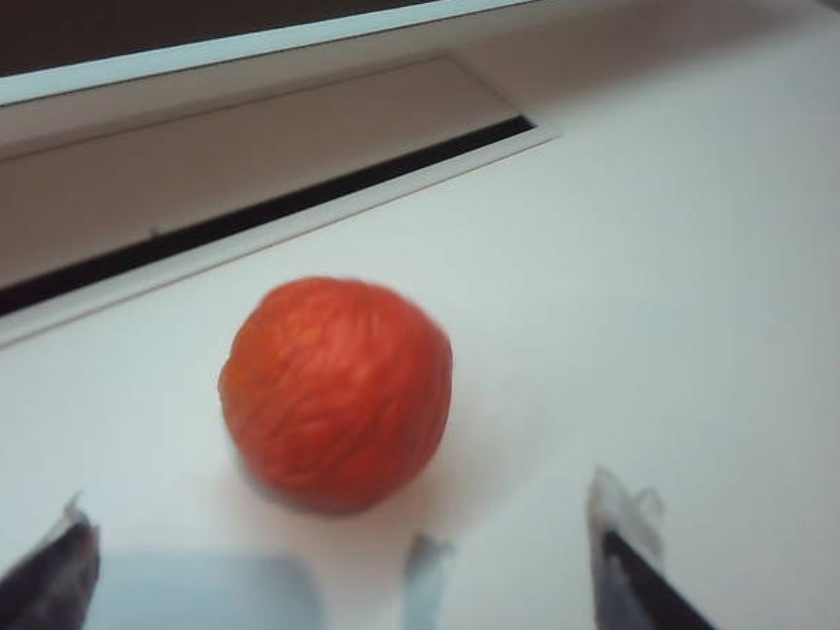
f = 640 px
how far r the fingers from the orange fruit
Tell me briefly.
Answer: The orange fruit is 8.1 cm away.
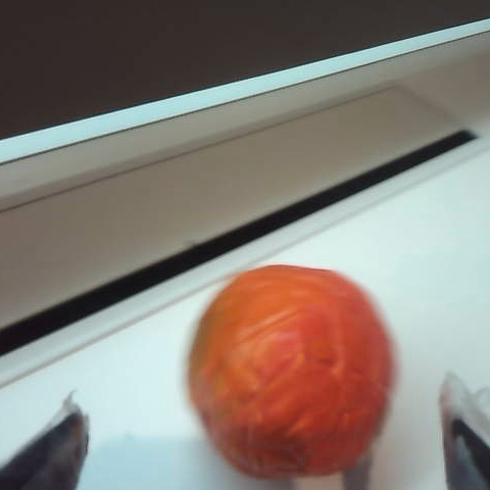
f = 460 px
how far r the fingers from the orange-red fruit
Tell me briefly.
Answer: The orange-red fruit is 3.4 cm away.
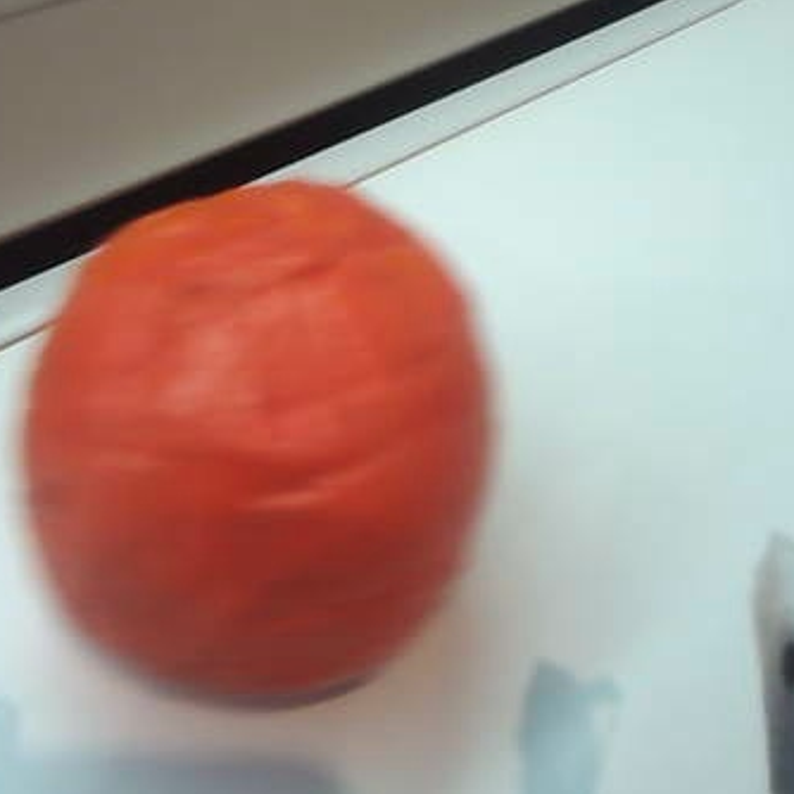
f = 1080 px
how far r the fingers from the orange fruit
Tell me briefly.
Answer: The orange fruit is 4.3 cm away.
